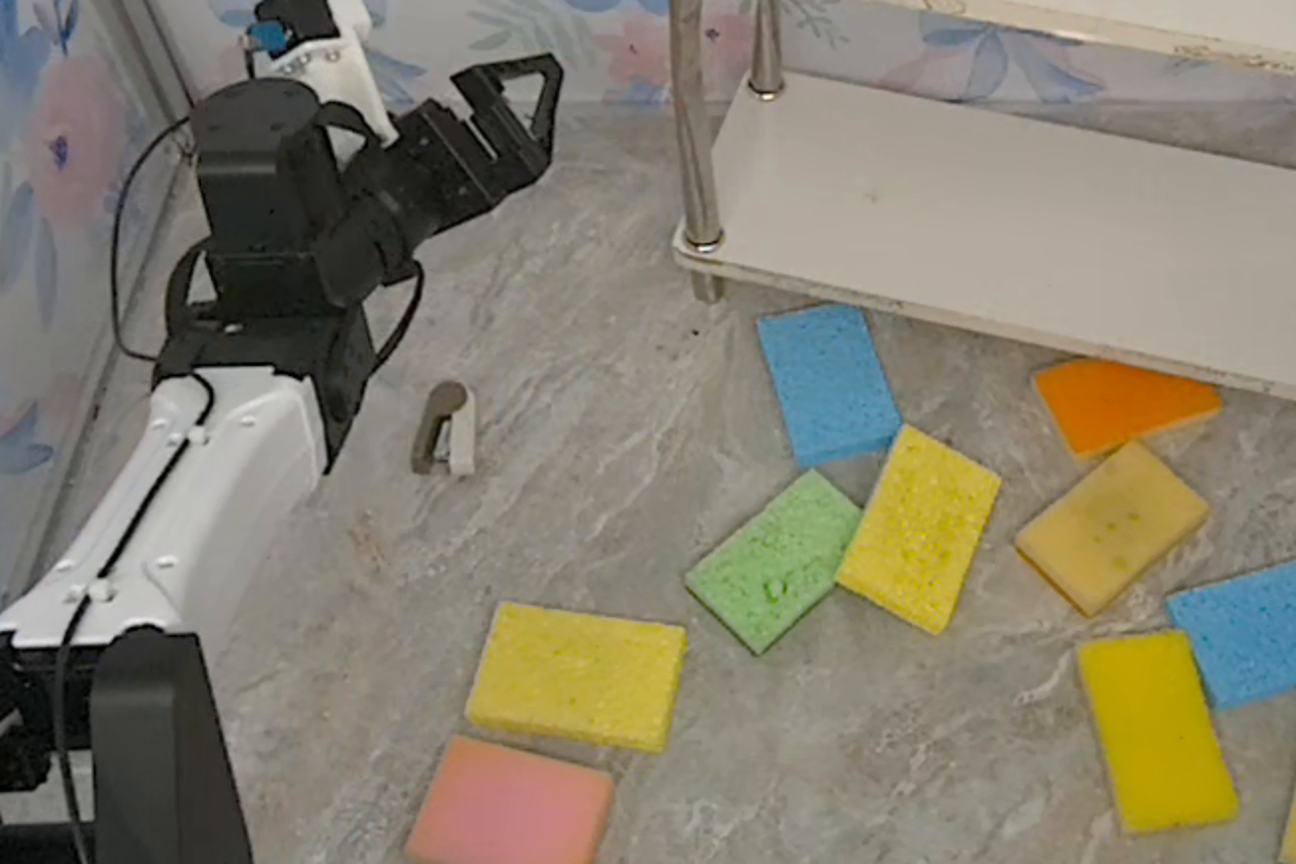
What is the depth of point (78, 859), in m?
0.467
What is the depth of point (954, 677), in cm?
92.9
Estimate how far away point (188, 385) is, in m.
0.614
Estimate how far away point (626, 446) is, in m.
1.034
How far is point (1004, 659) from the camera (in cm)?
93.3
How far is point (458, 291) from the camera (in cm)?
111.6
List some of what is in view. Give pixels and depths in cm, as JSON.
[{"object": "yellow cellulose sponge", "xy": [912, 546], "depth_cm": 95.7}, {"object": "bright yellow sponge", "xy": [1155, 705], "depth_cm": 90.9}]
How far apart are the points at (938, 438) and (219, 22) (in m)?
0.666
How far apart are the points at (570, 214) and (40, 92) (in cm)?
38.8
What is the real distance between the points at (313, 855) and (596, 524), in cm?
25.9
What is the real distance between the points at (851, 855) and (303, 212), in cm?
48.2
